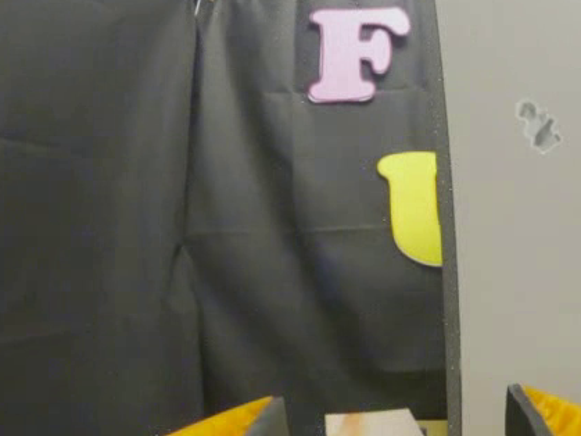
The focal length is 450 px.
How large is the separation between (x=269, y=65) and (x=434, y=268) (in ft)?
2.732

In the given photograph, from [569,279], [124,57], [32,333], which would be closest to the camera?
[569,279]

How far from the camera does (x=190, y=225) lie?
1.306m

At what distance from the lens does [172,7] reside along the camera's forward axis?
1279 millimetres

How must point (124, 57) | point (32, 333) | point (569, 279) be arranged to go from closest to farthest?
point (569, 279) → point (32, 333) → point (124, 57)

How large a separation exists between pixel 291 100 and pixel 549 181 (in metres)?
0.950

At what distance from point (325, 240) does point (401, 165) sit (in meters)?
0.311

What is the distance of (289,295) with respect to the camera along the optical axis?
1229 millimetres

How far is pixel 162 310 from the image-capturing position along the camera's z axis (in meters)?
1.185

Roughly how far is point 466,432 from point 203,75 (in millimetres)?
1265

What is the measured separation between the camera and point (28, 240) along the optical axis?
85.8cm

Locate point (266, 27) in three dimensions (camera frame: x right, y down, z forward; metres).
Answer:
(-0.099, -0.681, 1.296)

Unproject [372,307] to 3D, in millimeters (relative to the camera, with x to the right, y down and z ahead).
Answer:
(214, 279, 1170)

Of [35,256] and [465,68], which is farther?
[35,256]

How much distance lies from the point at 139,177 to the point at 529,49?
3.308 feet

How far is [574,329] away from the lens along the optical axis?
0.403 metres

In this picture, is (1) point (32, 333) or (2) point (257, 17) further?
(2) point (257, 17)

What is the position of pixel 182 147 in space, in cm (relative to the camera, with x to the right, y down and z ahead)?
(-33.4, -23.2, 130.5)

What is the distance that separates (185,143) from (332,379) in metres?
0.892

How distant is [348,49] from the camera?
126.3cm

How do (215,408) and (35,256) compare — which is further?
(215,408)

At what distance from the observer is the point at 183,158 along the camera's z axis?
1.312m

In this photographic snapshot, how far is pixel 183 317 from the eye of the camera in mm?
1240
